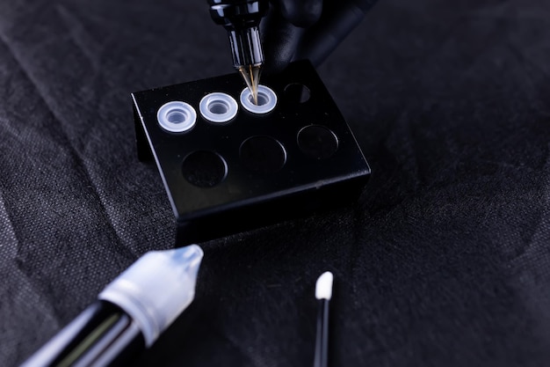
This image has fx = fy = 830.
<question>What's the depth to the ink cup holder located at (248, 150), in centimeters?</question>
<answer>25.4 cm.</answer>
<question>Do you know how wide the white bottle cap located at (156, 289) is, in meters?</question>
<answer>0.017 m.</answer>
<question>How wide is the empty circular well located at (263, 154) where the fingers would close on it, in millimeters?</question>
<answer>14 mm.</answer>
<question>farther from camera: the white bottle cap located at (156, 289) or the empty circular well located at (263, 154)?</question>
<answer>The empty circular well.</answer>
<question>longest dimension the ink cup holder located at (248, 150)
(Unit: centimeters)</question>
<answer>6.5 cm.</answer>
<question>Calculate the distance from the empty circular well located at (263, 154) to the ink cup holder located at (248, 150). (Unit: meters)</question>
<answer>0.005 m.</answer>
